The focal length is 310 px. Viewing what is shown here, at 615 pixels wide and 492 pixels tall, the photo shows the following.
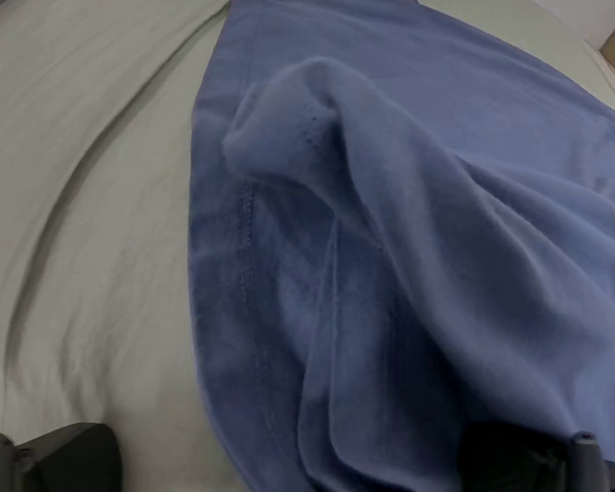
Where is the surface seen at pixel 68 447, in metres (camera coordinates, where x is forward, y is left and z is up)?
(0.042, 0.051, -0.042)

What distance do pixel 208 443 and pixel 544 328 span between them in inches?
4.76

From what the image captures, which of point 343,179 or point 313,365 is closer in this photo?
point 313,365

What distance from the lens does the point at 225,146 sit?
10.2 centimetres

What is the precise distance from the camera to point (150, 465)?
0.210 feet

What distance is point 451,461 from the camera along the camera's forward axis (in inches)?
2.87

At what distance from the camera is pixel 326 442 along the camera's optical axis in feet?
0.244

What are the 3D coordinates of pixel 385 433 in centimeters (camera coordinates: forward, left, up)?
(7.8, -2.4, -5.5)

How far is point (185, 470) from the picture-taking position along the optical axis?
66 mm

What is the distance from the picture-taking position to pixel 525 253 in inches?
3.96

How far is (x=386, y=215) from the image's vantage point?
99 millimetres

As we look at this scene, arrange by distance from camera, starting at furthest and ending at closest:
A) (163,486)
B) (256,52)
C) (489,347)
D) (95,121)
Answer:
1. (256,52)
2. (95,121)
3. (489,347)
4. (163,486)

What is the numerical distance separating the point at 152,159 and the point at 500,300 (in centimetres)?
13.4

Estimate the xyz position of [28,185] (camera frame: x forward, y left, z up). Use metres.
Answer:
(0.090, 0.114, 0.030)

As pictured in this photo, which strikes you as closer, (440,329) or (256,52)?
(440,329)

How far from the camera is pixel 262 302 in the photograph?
9.0cm

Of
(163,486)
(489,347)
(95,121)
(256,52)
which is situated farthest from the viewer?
(256,52)

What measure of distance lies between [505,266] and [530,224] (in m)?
0.032

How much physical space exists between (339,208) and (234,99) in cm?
6.4

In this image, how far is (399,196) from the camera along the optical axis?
100 millimetres

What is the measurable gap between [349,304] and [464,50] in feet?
0.615

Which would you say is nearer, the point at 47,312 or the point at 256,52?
the point at 47,312

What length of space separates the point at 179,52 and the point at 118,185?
0.286 feet
